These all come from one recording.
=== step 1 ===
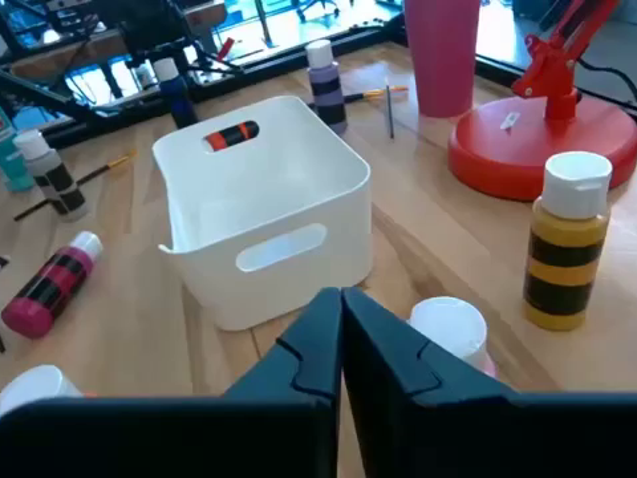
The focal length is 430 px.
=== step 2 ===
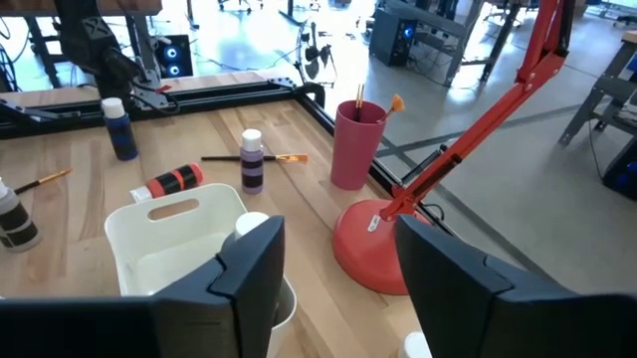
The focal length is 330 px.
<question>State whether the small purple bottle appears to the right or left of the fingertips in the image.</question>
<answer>left</answer>
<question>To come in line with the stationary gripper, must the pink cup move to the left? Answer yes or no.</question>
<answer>Yes</answer>
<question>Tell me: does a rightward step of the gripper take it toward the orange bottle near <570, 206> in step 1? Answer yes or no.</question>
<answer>Yes</answer>
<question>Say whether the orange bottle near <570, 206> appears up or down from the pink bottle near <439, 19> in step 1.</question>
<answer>down</answer>
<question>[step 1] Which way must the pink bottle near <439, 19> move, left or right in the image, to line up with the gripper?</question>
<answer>left</answer>
